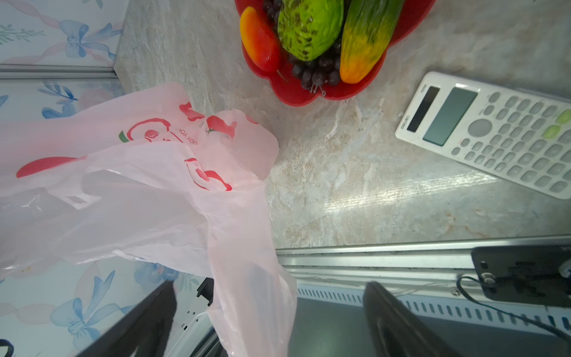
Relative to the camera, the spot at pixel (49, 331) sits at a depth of 511 mm.
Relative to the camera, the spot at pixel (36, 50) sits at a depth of 565 mm.
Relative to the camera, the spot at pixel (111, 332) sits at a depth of 66 mm.
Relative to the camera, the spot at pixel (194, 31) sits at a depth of 432 mm.
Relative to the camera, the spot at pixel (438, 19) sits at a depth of 221 mm.
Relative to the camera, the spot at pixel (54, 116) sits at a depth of 628 mm.
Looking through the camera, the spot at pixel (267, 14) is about 292 mm away.
